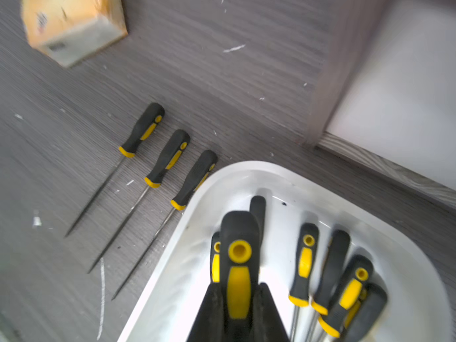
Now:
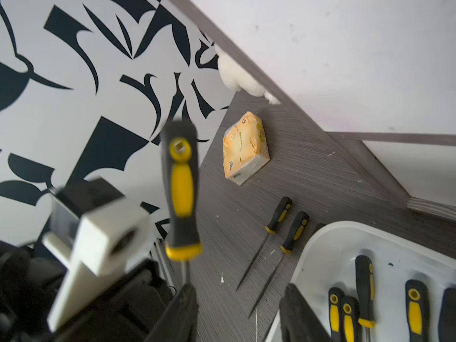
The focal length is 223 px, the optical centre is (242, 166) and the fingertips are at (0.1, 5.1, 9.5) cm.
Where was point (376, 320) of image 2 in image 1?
[261, 264]
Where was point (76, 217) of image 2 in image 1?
out of view
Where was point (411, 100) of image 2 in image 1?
out of view
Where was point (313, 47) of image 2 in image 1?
out of view
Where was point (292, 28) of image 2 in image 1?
out of view
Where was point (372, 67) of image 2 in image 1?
out of view
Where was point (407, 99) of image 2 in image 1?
out of view
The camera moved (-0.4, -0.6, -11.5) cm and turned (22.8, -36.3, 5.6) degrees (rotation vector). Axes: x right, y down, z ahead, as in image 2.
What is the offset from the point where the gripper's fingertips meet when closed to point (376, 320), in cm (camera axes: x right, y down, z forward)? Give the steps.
In image 1: (261, 264)
Lens distortion: small
With the camera's turn undone = (261, 264) rotated by (-22.8, 36.3, -5.6) degrees = (523, 478)
Shift in y = 478 - 320 = 158 px
Pixels from centre = 478 - 166 = 312 px
Depth = (focal length · move down - pixels from centre · move ahead) / shift = (223 · (-0.6) - 312 · (-11.5)) / 158 = (-133.8 - (-3588)) / 158 = 3454.2 / 158 = 21.9 cm
Right of the camera ≈ 13.2 cm
Down from the camera ≈ 14.2 cm
From the fingertips = (right, down, depth) - fingertips = (13.2, 14.2, 21.9) - (0.1, 5.1, 9.5) = (13.1, 9.1, 12.4) cm
Between the fingers? no
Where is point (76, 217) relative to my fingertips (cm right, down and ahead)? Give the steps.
In image 1: out of view, so can't triangulate
Estimated depth ≈ 11.7 cm
Right of the camera ≈ -8.7 cm
Down from the camera ≈ 2.5 cm
From the fingertips = (right, down, depth) - fingertips = (-8.7, 2.5, 11.7) - (0.1, 5.1, 9.5) = (-8.8, -2.6, 2.2) cm
Between the fingers? no
